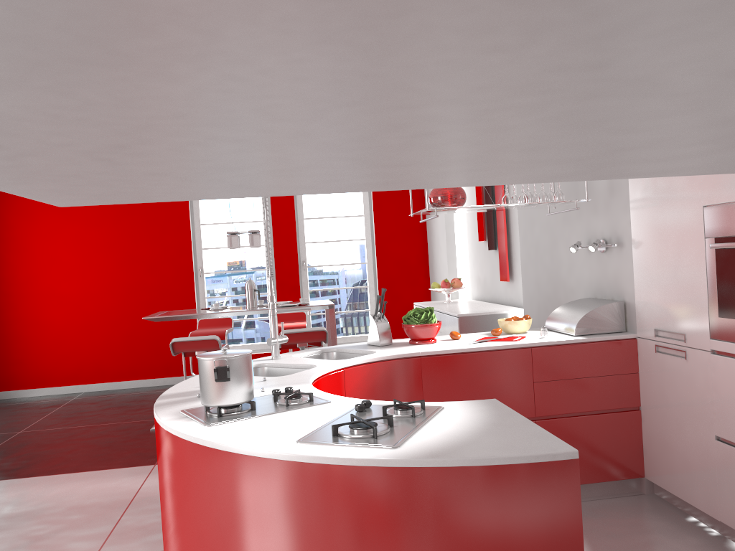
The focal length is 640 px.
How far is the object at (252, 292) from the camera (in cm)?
609.7
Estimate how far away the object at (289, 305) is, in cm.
590.4
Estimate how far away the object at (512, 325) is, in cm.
382.9
